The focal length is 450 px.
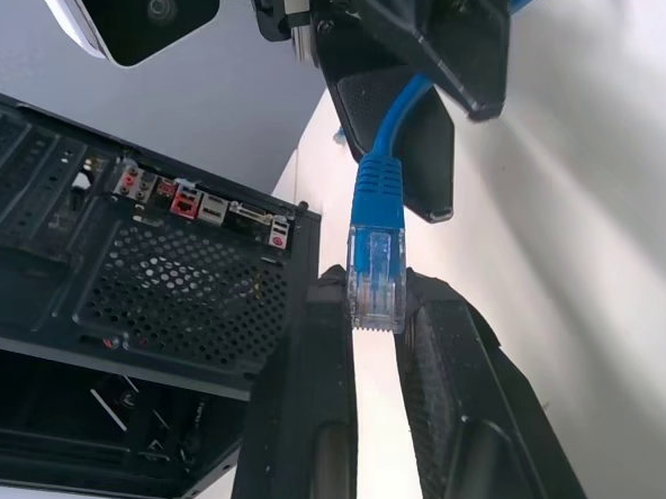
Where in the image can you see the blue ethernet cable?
[378, 270]

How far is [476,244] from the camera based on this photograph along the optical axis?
200 millimetres

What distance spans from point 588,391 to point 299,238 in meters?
0.303

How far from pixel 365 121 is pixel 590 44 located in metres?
0.114

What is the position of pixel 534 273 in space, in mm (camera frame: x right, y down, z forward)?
(75, 9, 163)

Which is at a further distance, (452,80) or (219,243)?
(219,243)

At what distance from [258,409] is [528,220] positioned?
14.9 centimetres

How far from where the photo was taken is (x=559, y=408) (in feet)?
0.445

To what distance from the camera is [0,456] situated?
474mm

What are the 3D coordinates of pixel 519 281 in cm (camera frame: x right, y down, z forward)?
(7.2, 1.2, 16.9)

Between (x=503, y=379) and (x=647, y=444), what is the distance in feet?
0.257

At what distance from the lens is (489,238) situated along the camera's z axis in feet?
0.631

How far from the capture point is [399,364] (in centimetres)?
8.9

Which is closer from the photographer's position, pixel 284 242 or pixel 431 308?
pixel 431 308

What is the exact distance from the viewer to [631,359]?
121 millimetres

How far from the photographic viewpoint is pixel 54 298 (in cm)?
27.9

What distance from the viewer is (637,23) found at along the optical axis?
6.30 inches
